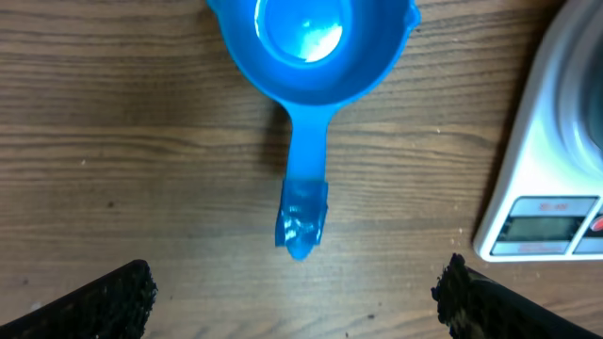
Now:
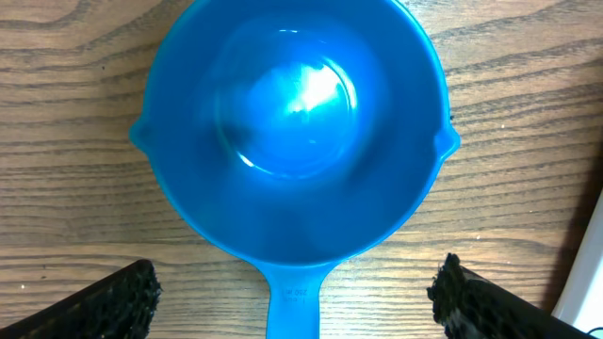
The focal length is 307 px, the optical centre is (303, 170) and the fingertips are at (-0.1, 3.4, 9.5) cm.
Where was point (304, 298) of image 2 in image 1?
[317, 131]
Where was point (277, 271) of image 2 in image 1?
[299, 110]
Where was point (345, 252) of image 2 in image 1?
[346, 98]
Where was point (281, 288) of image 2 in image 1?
[301, 123]
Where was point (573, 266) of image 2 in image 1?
[504, 158]
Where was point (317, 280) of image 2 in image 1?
[326, 118]
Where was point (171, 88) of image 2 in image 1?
out of view
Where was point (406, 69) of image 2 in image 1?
out of view
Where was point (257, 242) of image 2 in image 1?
[286, 87]
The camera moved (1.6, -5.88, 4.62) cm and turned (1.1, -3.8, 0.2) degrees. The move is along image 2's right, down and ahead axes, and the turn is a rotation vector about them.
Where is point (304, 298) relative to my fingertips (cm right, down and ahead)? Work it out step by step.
Same point in image 1: (317, 131)
Lens distortion: small
Corrected for the turn = (317, 131) rotated by (-1.1, 3.8, -0.2) degrees = (337, 137)
Parallax in y = 137 - 298 = -161 px
Pixels from centre = 137 - 170 = -33 px
Depth = (focal length * move down - pixels from centre * move ahead) / parallax = (307 * (-5.88) - (-33) * 4.62) / (-161) = (-1805.16 - (-152.46)) / (-161) = -1652.7 / (-161) = 10.3 cm
Right of the camera = (x - centre x) * depth / focal length = (304 - 303) * 10.3 / 307 = 0.0 cm
Down from the camera = (y - centre y) * depth / focal length = (298 - 170) * 10.3 / 307 = 4.3 cm
Offset = (right, down, depth) - fingertips = (0.0, 4.3, 10.3) - (-0.1, 3.4, 9.5) = (0.1, 0.9, 0.8) cm
Between the fingers? maybe
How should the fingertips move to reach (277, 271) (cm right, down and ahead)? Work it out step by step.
Same point in image 1: (299, 110)
Lens distortion: small
Corrected for the turn = (299, 110) rotated by (-1.1, 3.8, -0.2) degrees = (319, 116)
Parallax in y = 116 - 271 = -155 px
Pixels from centre = 116 - 170 = -54 px
Depth = (focal length * move down - pixels from centre * move ahead) / parallax = (307 * (-5.88) - (-54) * 4.62) / (-155) = (-1805.16 - (-249.48)) / (-155) = -1555.68 / (-155) = 10.0 cm
Right of the camera = (x - centre x) * depth / focal length = (277 - 303) * 10.0 / 307 = -0.8 cm
Down from the camera = (y - centre y) * depth / focal length = (271 - 170) * 10.0 / 307 = 3.3 cm
Offset = (right, down, depth) - fingertips = (-0.8, 3.3, 10.0) - (-0.1, 3.4, 9.5) = (-0.7, -0.1, 0.5) cm
Between the fingers? maybe
